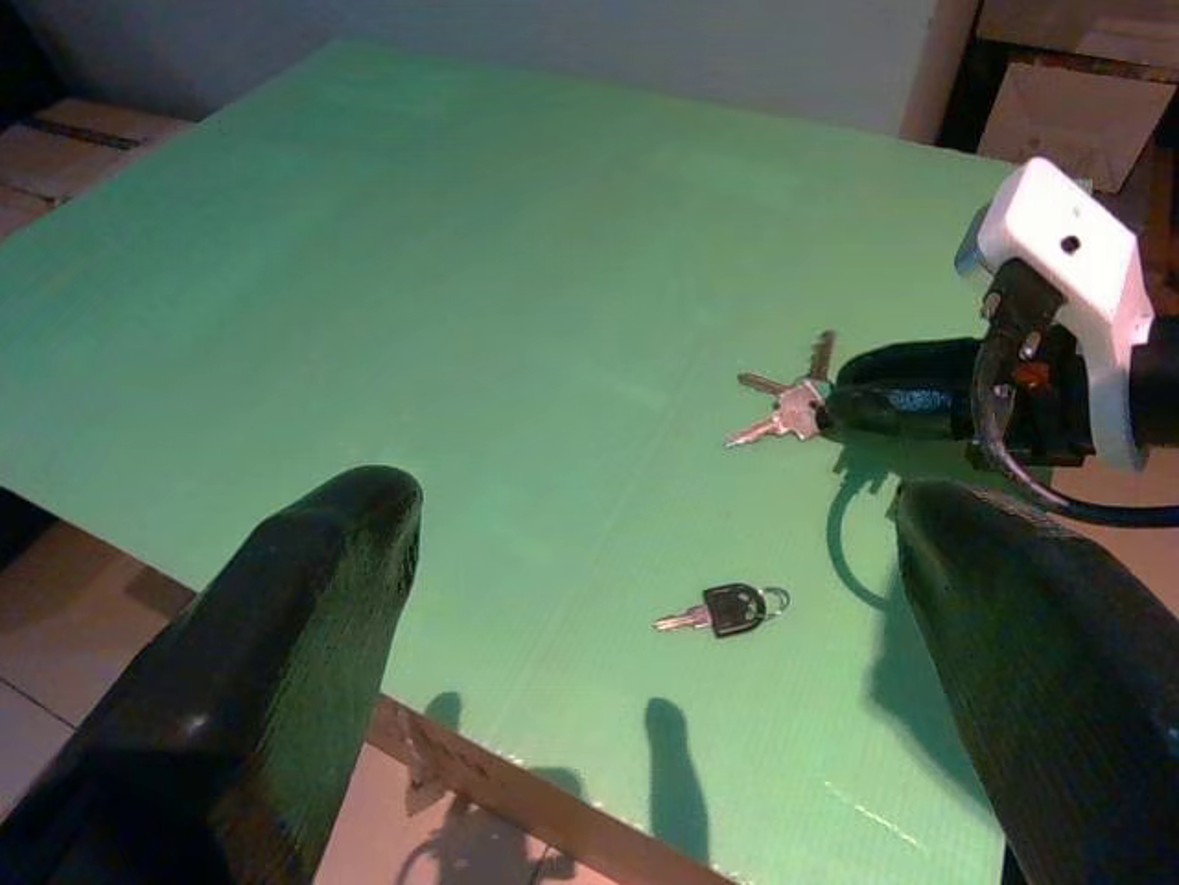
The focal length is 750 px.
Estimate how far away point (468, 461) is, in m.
0.348
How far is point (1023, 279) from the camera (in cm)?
21.5
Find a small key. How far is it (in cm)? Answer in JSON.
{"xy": [734, 607], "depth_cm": 29.5}
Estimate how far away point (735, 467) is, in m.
0.340
